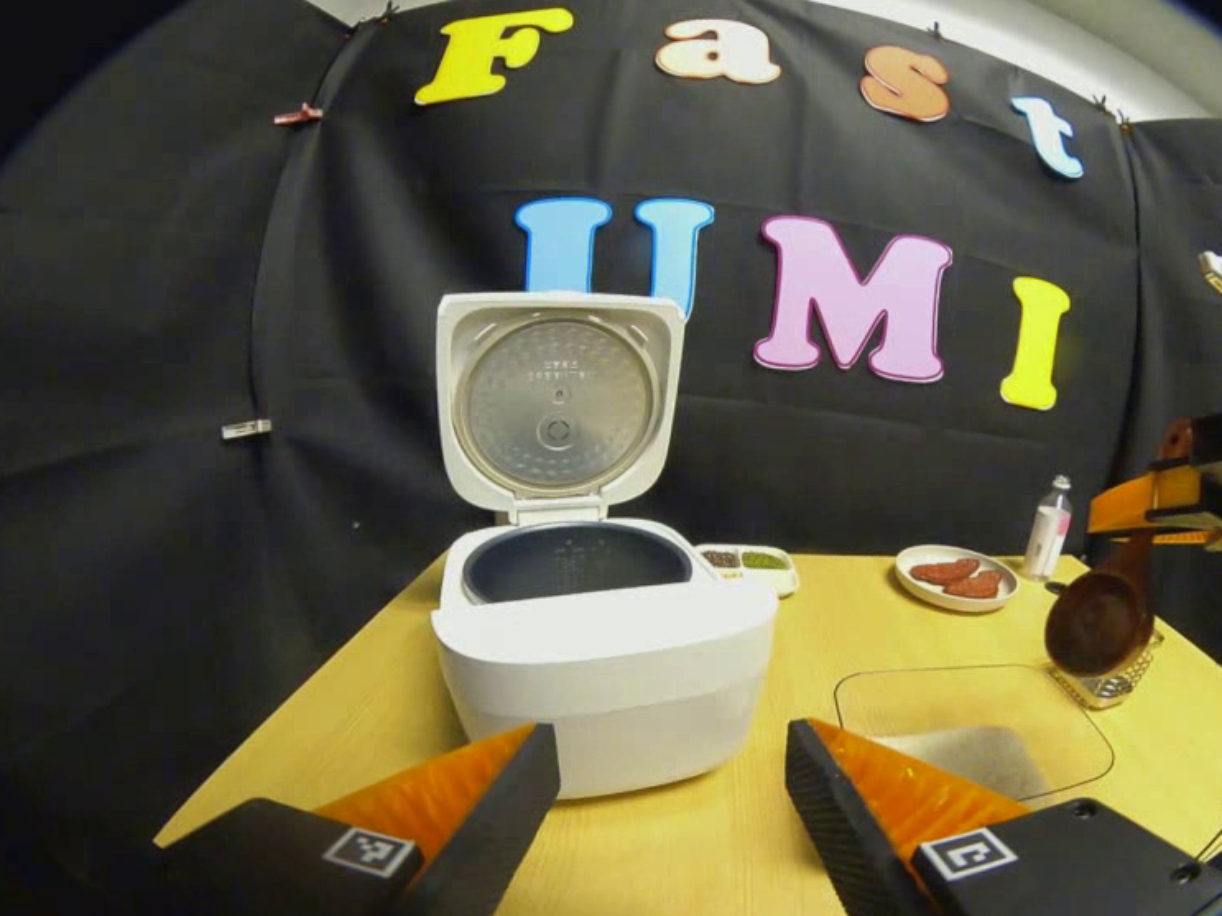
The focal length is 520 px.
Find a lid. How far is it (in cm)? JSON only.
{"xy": [556, 360], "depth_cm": 48.6}
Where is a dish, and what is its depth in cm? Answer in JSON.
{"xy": [930, 553], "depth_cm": 80.8}
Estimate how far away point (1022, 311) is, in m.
0.776
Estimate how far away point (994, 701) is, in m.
0.437
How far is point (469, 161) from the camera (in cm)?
71.1
